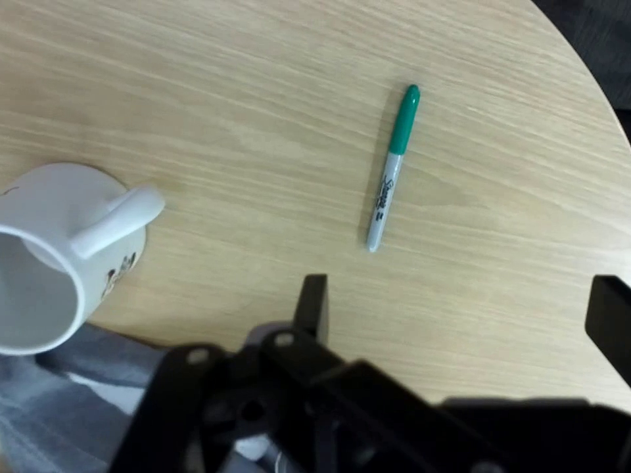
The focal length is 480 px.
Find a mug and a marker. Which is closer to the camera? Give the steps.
Mug: pixel (74, 251), depth ≈ 27.6 cm
Marker: pixel (401, 132), depth ≈ 35.3 cm
Depths: 27.6 < 35.3
Answer: mug
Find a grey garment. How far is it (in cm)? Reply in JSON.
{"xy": [60, 427], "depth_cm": 41.3}
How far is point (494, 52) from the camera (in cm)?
34.9
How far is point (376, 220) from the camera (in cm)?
38.1
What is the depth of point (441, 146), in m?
0.373
